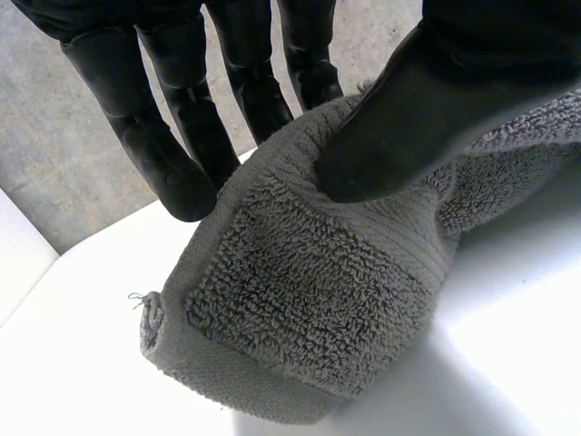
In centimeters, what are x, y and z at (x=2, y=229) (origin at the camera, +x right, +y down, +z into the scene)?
(-46.2, 1.3, 56.4)

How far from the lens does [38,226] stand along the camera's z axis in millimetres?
649

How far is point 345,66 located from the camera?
700mm

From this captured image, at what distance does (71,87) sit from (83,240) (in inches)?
10.81

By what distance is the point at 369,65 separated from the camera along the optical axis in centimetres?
71.1

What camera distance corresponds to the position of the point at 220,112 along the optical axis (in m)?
0.67

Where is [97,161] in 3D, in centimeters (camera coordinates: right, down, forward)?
(-35.2, -10.9, 64.3)

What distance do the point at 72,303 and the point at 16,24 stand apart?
45.4cm

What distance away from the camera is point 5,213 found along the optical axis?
0.59m

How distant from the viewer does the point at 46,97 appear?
1.942 feet

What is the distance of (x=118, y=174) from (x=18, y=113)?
0.18 meters

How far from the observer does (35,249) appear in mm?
613

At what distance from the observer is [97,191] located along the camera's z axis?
66.0 cm

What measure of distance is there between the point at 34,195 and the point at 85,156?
116 mm

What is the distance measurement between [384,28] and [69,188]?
0.67 metres

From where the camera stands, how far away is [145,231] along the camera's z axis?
56.7cm

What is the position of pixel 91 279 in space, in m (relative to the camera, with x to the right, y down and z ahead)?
(-0.270, 0.079, 0.479)

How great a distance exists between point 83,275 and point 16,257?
0.15 meters
